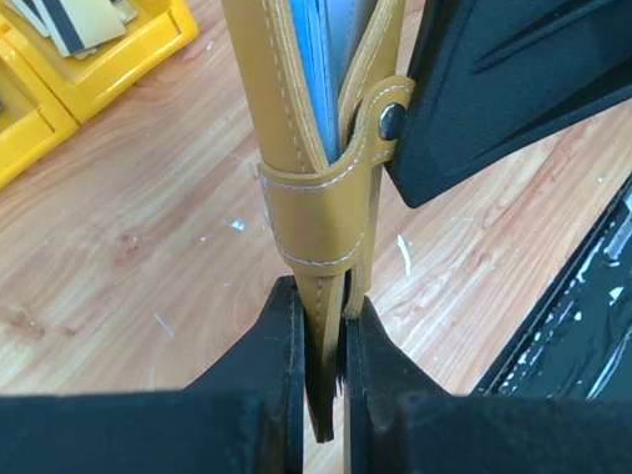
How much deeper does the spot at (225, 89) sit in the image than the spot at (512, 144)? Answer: 31.8 cm
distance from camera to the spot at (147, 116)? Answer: 43.6 cm
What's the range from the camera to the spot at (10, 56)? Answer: 35.3 cm
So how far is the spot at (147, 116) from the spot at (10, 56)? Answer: 10.7 cm
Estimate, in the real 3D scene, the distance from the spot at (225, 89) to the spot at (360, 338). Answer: 38.3 cm
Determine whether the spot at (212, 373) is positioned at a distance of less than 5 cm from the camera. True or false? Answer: false
